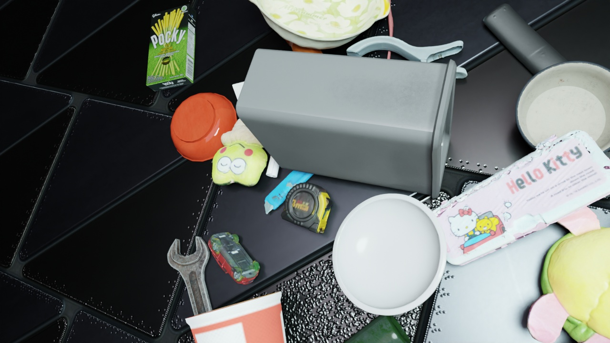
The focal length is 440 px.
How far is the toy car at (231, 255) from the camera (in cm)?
62.9
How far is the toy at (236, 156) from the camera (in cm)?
67.2
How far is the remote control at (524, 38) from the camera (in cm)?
57.9
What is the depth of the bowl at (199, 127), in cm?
71.8
